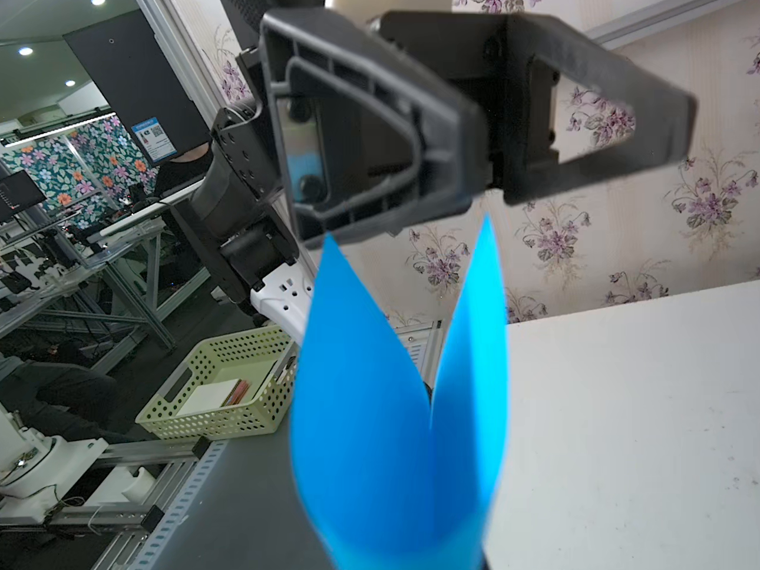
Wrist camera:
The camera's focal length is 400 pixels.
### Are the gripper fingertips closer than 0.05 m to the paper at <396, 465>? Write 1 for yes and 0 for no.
1

